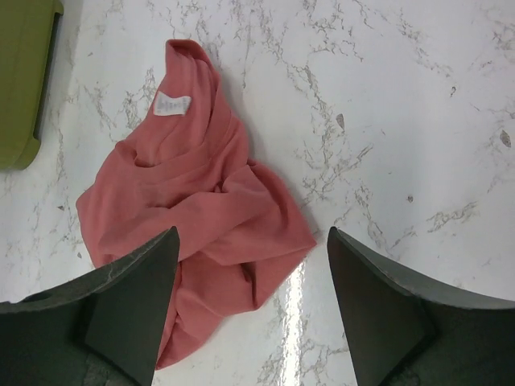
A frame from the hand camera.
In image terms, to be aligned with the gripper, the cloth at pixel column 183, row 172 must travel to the right.
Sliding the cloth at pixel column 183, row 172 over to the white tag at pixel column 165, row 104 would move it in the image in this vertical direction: up.
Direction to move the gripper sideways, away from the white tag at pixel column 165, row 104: right.
